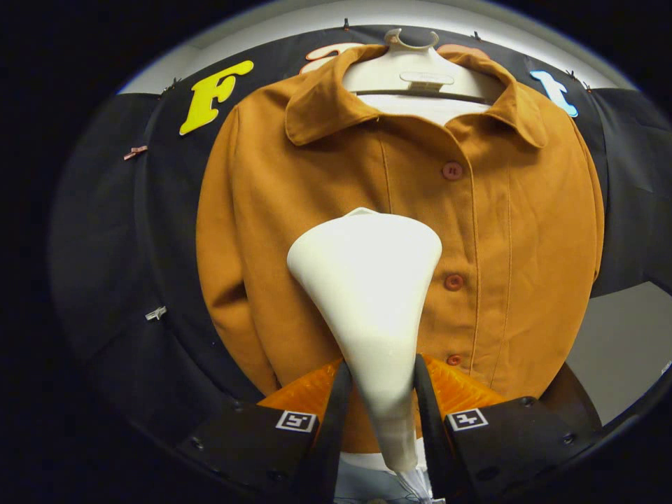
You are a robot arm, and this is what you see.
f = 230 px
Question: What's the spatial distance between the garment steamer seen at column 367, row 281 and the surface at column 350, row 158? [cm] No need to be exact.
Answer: 10

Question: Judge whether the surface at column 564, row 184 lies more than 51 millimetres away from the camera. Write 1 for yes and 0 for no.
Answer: 1

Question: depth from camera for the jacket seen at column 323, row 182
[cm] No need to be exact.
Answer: 16

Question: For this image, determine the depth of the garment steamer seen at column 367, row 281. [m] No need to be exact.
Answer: 0.13

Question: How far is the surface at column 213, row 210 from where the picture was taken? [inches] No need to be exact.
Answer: 7

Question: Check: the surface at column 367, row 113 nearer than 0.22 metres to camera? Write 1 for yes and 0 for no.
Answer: 1

